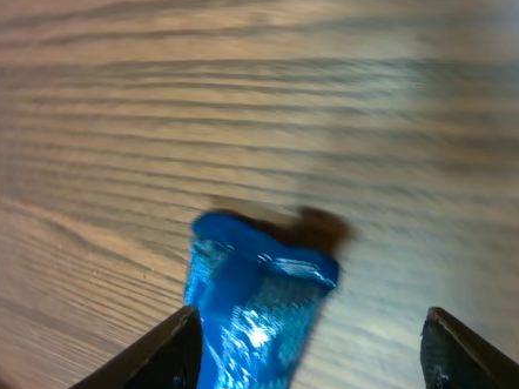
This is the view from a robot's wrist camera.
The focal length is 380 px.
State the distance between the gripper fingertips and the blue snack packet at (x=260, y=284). Roughly 0.044 m.
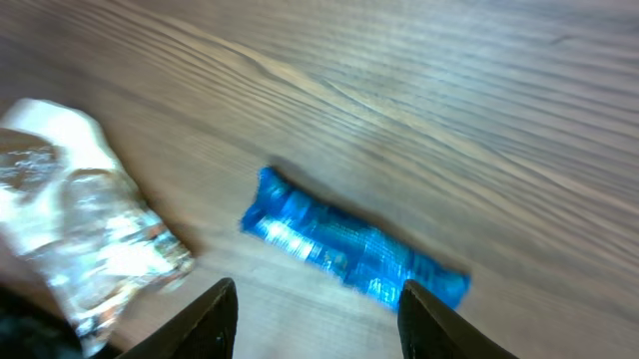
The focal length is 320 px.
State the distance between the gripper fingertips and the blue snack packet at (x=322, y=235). Roughly 0.169 m.
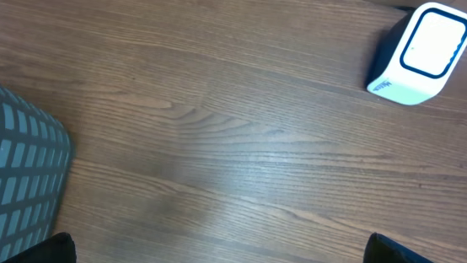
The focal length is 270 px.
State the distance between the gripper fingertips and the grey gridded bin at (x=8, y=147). Roughly 0.242 m.
